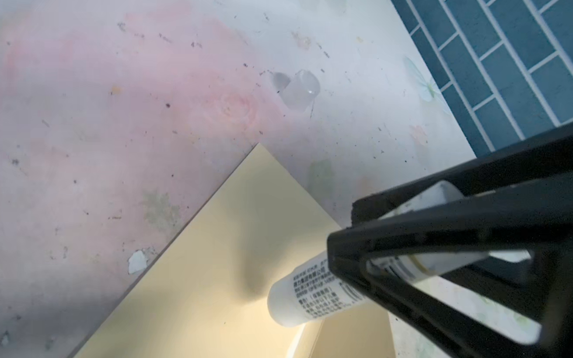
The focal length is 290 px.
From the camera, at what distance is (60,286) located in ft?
0.399

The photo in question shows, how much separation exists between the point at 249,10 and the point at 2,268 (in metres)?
0.296

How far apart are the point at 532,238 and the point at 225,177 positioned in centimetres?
16.8

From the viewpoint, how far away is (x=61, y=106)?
163mm

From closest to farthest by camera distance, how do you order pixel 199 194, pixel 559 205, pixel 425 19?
pixel 559 205, pixel 199 194, pixel 425 19

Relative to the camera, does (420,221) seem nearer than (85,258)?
Yes

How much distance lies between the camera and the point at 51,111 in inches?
6.26

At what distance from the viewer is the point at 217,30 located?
0.911 ft

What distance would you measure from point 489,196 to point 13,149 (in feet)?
0.652

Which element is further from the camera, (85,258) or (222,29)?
(222,29)

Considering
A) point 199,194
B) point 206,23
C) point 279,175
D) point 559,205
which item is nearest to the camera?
point 559,205

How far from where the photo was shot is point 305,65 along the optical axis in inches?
13.34

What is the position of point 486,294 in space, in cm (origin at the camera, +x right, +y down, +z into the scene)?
(7.3, 4.1, 11.1)

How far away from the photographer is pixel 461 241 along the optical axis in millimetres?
80

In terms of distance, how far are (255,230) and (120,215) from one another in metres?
0.085

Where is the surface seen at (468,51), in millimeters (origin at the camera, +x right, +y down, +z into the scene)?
(312, -200, 590)

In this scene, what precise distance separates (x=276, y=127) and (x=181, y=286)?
15.4 cm

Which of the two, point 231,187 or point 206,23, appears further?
point 206,23

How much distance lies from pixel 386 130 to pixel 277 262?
0.246 m

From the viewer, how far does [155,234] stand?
158 millimetres

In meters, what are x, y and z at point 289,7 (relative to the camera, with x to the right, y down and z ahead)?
(0.000, -0.180, 0.375)

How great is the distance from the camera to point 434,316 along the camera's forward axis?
0.089 metres

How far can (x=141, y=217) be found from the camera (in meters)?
0.159
